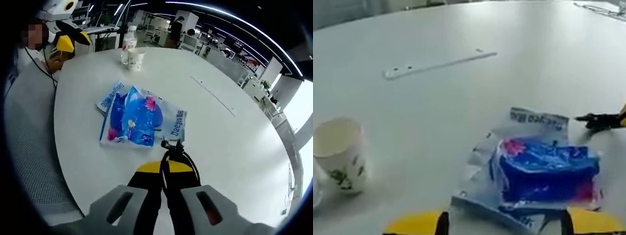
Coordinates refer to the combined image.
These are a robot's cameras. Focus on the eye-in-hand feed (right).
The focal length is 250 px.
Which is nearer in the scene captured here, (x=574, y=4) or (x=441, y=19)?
(x=441, y=19)

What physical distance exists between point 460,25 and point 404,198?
0.71 meters

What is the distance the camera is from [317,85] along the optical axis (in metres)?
0.51

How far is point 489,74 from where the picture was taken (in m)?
0.55

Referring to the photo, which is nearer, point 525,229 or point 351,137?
point 525,229

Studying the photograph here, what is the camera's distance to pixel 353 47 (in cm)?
69.0

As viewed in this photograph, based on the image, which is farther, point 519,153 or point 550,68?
point 550,68

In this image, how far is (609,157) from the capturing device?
33.8cm

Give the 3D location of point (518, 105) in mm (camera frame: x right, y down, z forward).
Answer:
(91, -22, 451)

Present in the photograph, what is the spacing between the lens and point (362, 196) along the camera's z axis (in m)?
0.29

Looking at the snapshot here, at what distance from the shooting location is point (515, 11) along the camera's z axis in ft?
3.58

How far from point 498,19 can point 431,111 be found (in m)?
0.67

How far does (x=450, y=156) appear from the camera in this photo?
35.0cm

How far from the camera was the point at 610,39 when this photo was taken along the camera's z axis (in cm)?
83.1

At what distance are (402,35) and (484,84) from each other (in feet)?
1.34

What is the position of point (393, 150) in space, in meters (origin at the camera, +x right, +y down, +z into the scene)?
(-0.115, 0.049, 0.357)

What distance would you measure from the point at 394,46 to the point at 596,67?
1.902 feet

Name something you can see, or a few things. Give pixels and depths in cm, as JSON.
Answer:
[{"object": "flat pale strip", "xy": [440, 64], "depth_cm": 58.2}]
